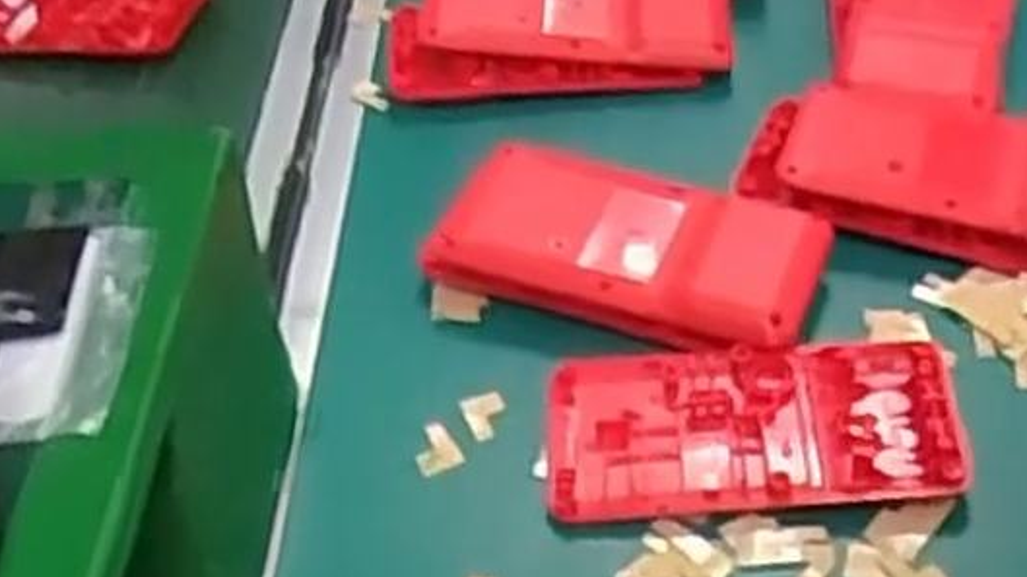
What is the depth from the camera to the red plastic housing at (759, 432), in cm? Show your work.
Edge pixels: (543, 445), (962, 417)
Physical size across the view ≈ 12.6 cm
Size in pixels = sqrt((962 - 543)^2 + (445 - 417)^2) = 420 px
Focal length ≈ 1550 px
Distance = focal length * physical size / size in pixels = 1550 * 12.6 / 420 = 46.5 cm
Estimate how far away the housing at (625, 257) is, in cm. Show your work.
Edge pixels: (445, 207), (814, 301)
Physical size across the view ≈ 12.5 cm
Size in pixels = sqrt((814 - 445)^2 + (301 - 207)^2) = 381 px
Distance = focal length * physical size / size in pixels = 1550 * 12.5 / 381 = 50.9 cm
